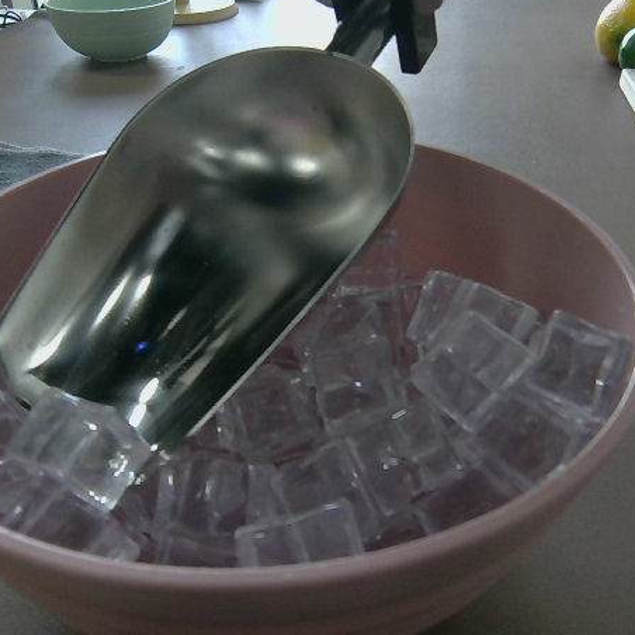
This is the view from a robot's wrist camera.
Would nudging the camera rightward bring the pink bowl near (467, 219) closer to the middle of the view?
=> yes
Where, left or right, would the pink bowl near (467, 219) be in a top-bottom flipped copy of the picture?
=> right
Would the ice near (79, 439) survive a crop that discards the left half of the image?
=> no
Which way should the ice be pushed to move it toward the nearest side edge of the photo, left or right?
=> left
